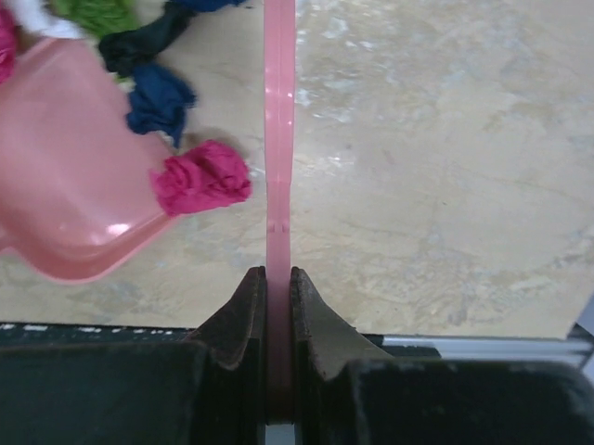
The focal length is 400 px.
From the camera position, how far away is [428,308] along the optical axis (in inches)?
16.47

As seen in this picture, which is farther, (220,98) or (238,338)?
(220,98)

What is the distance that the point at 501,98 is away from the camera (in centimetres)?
32.6

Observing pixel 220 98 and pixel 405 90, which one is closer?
pixel 220 98

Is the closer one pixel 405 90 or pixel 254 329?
pixel 254 329

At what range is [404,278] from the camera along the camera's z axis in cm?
39.4

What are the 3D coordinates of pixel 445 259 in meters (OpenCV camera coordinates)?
(0.143, 0.035, 0.392)

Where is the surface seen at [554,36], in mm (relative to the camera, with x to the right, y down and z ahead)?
(194, -140, 310)

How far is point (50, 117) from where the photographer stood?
0.899 feet

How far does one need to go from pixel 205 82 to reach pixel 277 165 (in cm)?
17.8

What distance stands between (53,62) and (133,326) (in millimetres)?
230

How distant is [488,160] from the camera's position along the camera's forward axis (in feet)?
1.149

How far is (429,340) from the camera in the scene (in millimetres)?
439

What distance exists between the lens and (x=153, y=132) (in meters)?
0.287

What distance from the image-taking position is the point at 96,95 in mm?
273

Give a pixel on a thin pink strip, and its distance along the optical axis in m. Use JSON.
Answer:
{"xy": [279, 139], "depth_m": 0.129}

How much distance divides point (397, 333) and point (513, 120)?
23.2cm

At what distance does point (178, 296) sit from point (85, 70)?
0.647 ft
